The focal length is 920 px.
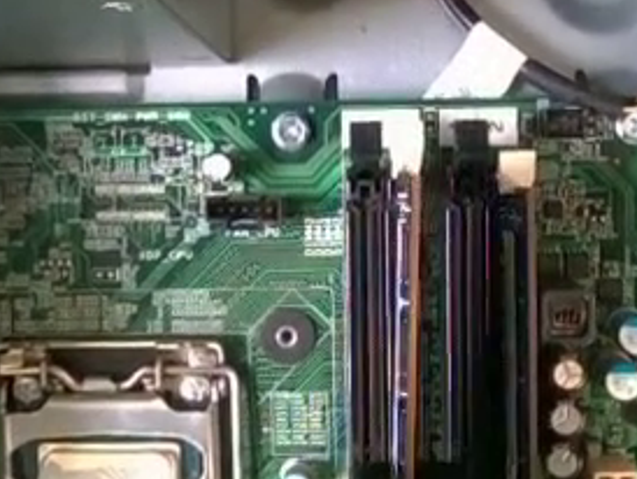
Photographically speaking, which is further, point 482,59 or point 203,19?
point 482,59

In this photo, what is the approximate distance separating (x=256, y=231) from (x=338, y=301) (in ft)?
0.07

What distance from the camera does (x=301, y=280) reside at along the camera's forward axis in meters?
0.20

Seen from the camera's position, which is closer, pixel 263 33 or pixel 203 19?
pixel 203 19

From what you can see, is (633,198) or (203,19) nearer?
(203,19)

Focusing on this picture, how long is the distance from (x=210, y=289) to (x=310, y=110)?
0.143 ft

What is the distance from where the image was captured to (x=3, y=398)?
7.77 inches

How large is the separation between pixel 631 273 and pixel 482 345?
0.133 feet

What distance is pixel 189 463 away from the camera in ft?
0.64

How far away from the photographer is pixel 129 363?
0.20 metres

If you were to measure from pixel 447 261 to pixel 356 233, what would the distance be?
0.02 meters

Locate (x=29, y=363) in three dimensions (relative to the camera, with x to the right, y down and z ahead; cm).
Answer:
(-6.2, 2.6, 19.7)

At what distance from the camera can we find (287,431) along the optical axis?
7.83 inches

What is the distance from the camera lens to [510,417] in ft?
0.58

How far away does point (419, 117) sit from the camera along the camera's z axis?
0.626 feet

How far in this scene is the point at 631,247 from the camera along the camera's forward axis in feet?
0.64

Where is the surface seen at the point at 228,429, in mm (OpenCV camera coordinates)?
(-19, 40, 196)

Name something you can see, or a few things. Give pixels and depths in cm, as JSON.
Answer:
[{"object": "similar dark stick", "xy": [468, 322], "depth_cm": 17.7}]
